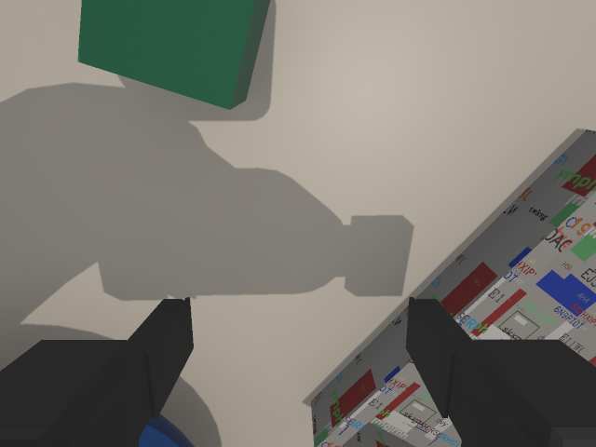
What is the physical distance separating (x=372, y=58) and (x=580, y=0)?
0.057 meters

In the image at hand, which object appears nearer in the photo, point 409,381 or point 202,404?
point 409,381

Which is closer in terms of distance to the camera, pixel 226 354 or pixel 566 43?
pixel 566 43

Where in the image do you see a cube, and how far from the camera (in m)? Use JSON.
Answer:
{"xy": [177, 44], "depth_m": 0.069}

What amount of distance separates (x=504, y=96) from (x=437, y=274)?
61 mm

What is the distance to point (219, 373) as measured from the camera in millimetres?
142

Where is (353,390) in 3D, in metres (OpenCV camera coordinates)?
(0.020, 0.062, 0.130)

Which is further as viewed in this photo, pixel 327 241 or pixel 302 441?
pixel 302 441

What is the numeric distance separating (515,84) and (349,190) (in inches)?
2.21

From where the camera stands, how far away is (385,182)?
0.369 feet

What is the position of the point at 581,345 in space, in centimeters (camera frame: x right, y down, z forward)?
(11.0, 4.8, 13.7)

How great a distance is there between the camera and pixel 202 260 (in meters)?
0.122

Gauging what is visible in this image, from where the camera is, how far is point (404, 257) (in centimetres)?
12.3

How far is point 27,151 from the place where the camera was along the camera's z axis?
0.106 m

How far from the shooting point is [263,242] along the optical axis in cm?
12.0

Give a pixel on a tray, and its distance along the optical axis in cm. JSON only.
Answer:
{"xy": [472, 300], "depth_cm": 10.7}

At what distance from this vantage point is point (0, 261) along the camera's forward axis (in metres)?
0.120

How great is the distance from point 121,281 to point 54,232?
0.027m

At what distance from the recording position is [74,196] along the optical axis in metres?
0.112
